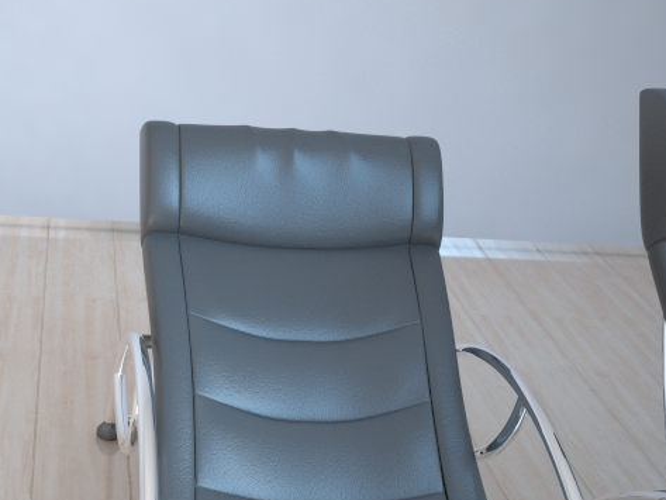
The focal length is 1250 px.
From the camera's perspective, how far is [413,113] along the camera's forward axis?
4.91 m

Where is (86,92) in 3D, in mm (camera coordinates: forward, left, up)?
(4629, 929, 593)

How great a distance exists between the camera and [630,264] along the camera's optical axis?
17.2 feet

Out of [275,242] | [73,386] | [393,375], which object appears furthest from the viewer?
[73,386]

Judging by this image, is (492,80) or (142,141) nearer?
(142,141)

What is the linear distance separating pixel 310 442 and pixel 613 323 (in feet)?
7.30

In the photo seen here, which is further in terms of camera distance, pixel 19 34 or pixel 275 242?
pixel 19 34

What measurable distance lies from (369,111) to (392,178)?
1.87m

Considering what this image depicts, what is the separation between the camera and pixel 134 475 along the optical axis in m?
3.29

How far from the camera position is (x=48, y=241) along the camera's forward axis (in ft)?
15.3

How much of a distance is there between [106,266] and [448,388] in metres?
2.05

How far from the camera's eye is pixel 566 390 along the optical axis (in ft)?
13.4

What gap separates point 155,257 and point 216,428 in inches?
17.8

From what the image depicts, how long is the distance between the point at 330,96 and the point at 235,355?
88.1 inches

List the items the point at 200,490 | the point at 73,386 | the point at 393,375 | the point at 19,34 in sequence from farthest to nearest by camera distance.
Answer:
the point at 19,34
the point at 73,386
the point at 393,375
the point at 200,490

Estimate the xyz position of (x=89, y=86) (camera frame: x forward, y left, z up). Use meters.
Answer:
(4.62, 0.92, 0.61)

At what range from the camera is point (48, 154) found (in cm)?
469

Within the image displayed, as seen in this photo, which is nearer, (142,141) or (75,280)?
(142,141)

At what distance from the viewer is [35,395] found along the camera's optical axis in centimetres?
360

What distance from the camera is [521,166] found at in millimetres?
5090

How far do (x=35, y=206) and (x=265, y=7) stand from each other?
1172 mm

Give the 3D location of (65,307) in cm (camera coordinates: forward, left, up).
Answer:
(416, 90, -20)

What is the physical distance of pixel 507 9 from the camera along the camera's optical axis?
15.8ft
